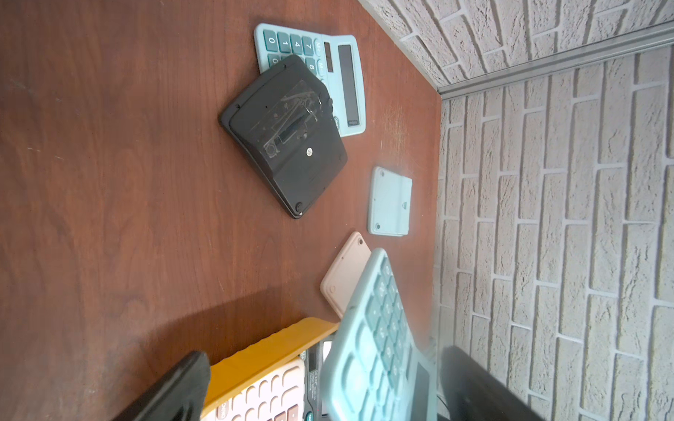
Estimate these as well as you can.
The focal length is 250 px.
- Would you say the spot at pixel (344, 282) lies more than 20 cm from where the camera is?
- Yes.
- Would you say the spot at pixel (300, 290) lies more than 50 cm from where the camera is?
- No.
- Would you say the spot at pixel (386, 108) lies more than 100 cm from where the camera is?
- No.
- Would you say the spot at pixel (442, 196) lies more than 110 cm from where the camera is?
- No.
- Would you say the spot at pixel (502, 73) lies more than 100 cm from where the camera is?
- No.
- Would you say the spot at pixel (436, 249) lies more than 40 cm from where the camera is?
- Yes.
